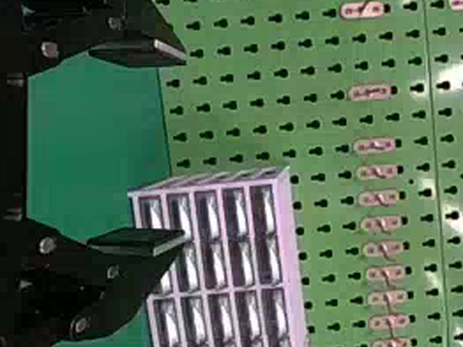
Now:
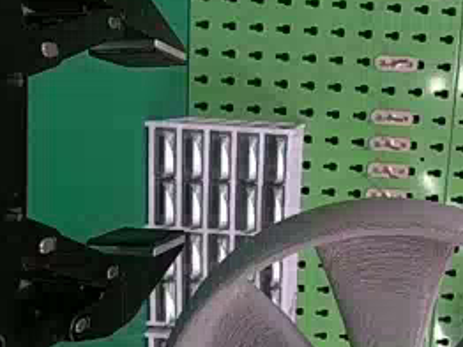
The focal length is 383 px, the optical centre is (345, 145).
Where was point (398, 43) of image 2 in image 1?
[368, 72]
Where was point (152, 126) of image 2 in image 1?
[136, 197]
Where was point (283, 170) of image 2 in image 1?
[273, 219]
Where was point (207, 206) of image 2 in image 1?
[202, 266]
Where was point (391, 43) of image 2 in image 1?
[361, 73]
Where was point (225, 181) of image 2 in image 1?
[216, 240]
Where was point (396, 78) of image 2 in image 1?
[372, 106]
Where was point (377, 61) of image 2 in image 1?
[351, 92]
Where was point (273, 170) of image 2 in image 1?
[263, 220]
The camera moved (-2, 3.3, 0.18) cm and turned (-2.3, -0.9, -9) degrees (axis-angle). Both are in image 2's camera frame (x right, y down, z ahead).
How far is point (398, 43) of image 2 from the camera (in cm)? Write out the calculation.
In image 1: (368, 72)
Lens distortion: small
With the camera's turn undone = (368, 72) rotated by (2.3, 0.9, 9) degrees = (387, 61)
Disparity in y = 61 − 43 = 18 px
Pixels from centre = 61 − 145 = -84 px
Depth = (focal length × move down − pixels from centre × move ahead) ÷ disparity = (383 × 3.3 − (-84) × 0.18) ÷ 18 = (1263.9 − (-15.12)) ÷ 18 = 1279.02 ÷ 18 = 71.1 cm
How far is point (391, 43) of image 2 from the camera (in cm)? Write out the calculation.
In image 1: (361, 73)
Lens distortion: small
With the camera's turn undone = (361, 73) rotated by (2.3, 0.9, 9) degrees = (380, 61)
Disparity in y = 61 − 43 = 18 px
Pixels from centre = 61 − 145 = -84 px
Depth = (focal length × move down − pixels from centre × move ahead) ÷ disparity = (383 × 3.3 − (-84) × 0.18) ÷ 18 = (1263.9 − (-15.12)) ÷ 18 = 1279.02 ÷ 18 = 71.1 cm
